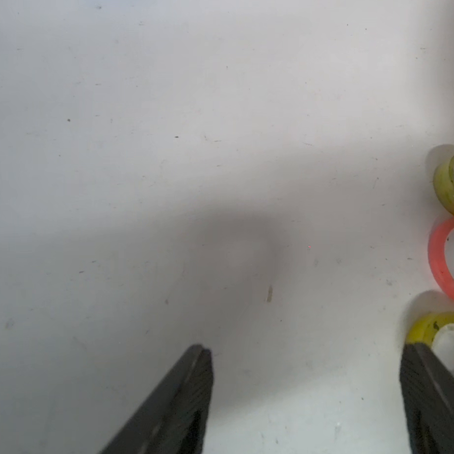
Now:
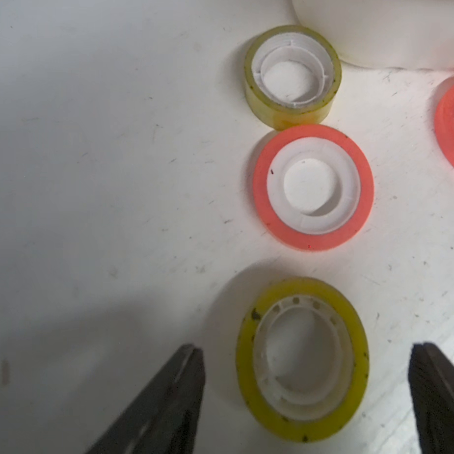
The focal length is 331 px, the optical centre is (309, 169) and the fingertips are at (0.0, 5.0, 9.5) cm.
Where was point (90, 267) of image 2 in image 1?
[326, 251]
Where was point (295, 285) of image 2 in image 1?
out of view
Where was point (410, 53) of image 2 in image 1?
out of view
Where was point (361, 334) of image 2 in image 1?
out of view
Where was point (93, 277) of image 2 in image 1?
[327, 259]
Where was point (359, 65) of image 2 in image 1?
out of view
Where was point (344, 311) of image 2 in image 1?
out of view
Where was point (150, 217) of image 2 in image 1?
[365, 235]
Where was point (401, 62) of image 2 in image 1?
out of view
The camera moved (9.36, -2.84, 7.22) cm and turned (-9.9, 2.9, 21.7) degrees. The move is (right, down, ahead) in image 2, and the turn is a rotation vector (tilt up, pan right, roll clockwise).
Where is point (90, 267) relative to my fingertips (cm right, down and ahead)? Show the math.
Same point in image 1: (326, 251)
Lens distortion: small
Without the rotation = (326, 251) rotated by (9.9, -2.9, -21.7) degrees = (327, 185)
Parallax in x = 327 − 90 = 237 px
Pixels from centre = 327 − 309 = 18 px
Depth = (focal length × move right − pixels from centre × move ahead) / parallax = (331 × 9.36 − 18 × 7.22) / 237 = (3098.16 − 129.96) / 237 = 2968.2 / 237 = 12.5 cm
Right of the camera ≈ -8.3 cm
Down from the camera ≈ 3.5 cm
From the fingertips = (right, down, depth) − fingertips = (-8.3, 3.5, 12.5) − (0.0, 5.0, 9.5) = (-8.3, -1.5, 3.0) cm
Would the fingertips close on that exact spot? no
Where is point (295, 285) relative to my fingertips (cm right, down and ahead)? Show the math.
Same point in image 1: out of view, so can't triangulate
Depth by eye ≈ 11.7 cm
Right of the camera ≈ -0.5 cm
Down from the camera ≈ 3.8 cm
From the fingertips = (right, down, depth) − fingertips = (-0.5, 3.8, 11.7) − (0.0, 5.0, 9.5) = (-0.5, -1.2, 2.2) cm
Would the fingertips close on that exact spot? no
